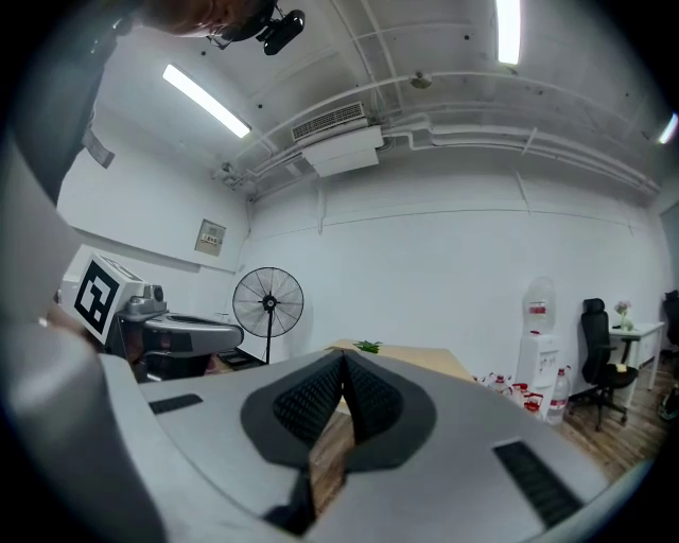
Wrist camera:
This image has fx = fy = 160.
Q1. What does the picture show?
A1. It shows a gripper's fisheye view of a white room with a standing fan, a wooden table, a water dispenser and an office chair.

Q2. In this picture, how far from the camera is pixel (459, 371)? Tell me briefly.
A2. Approximately 2.3 ft.

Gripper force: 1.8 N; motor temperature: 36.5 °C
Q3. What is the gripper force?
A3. The gripper force is 1.8 N.

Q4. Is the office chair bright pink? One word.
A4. No

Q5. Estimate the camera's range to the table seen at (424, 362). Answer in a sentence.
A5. Its depth is about 3.0 ft.

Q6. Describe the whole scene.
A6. A fisheye view shows a white-walled room with strip lights, pipes and an air conditioning unit overhead. A gray gripper with black fingers fills the foreground, with a light wooden table beyond it. A black standing fan is on the left, and a water dispenser, large bottles and a black office chair are on the right.

